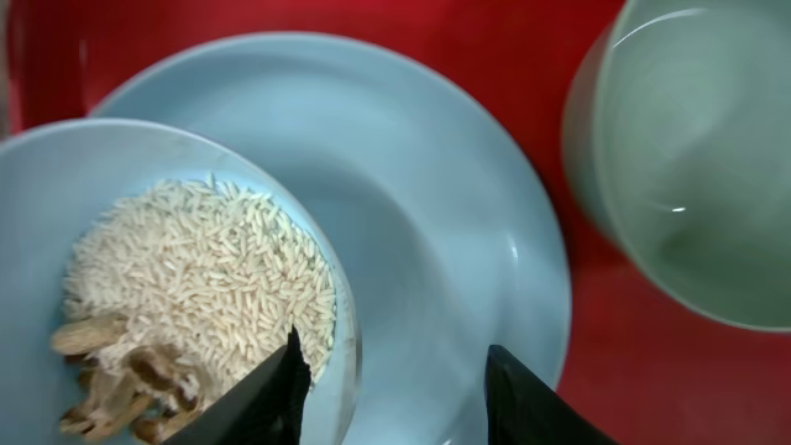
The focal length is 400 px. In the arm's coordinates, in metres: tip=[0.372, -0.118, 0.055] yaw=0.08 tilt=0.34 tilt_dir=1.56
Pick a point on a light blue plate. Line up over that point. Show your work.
Light blue plate: pixel (399, 162)
Going straight down, the gripper lands at: (387, 291)
Error right in the image ~ 0.004 m
Error up in the image ~ 0.050 m
Image right, in the arm's axes = (cos(yaw), sin(yaw)) = (cos(0.08), sin(0.08)) = (0.997, 0.080)
Image up, in the arm's axes = (-sin(yaw), cos(yaw)) = (-0.080, 0.997)
Move = error right * image right + error up * image up = 0.004 * (0.997, 0.080) + 0.050 * (-0.080, 0.997) = (0.000, 0.050) m
Goal = tip + move = (0.372, -0.118) + (0.000, 0.050) = (0.372, -0.068) m
Distance to move = sqrt(0.000**2 + 0.050**2) = 0.050 m
Lined up already (within 0.02 m)? 0.050 >= 0.02, so no
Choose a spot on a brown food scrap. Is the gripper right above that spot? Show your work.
Brown food scrap: pixel (80, 338)
Going straight down, the gripper lands at: (387, 291)
Error right in the image ~ -0.106 m
Error up in the image ~ -0.012 m
Image right, in the arm's axes = (cos(yaw), sin(yaw)) = (cos(0.08), sin(0.08)) = (0.997, 0.080)
Image up, in the arm's axes = (-sin(yaw), cos(yaw)) = (-0.080, 0.997)
Move = error right * image right + error up * image up = -0.106 * (0.997, 0.080) + (-0.012) * (-0.080, 0.997) = (-0.105, -0.020) m
Goal = tip + move = (0.372, -0.118) + (-0.105, -0.020) = (0.267, -0.138) m
Distance to move = sqrt((-0.105)**2 + (-0.020)**2) = 0.107 m
Lined up (within 0.02 m)? 0.107 >= 0.02, so no
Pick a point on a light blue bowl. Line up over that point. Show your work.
Light blue bowl: pixel (83, 173)
Going straight down, the gripper lands at: (387, 291)
Error right in the image ~ -0.093 m
Error up in the image ~ 0.045 m
Image right, in the arm's axes = (cos(yaw), sin(yaw)) = (cos(0.08), sin(0.08)) = (0.997, 0.080)
Image up, in the arm's axes = (-sin(yaw), cos(yaw)) = (-0.080, 0.997)
Move = error right * image right + error up * image up = -0.093 * (0.997, 0.080) + 0.045 * (-0.080, 0.997) = (-0.096, 0.037) m
Goal = tip + move = (0.372, -0.118) + (-0.096, 0.037) = (0.276, -0.081) m
Distance to move = sqrt((-0.096)**2 + 0.037**2) = 0.103 m
Lined up already (within 0.02 m)? 0.103 >= 0.02, so no
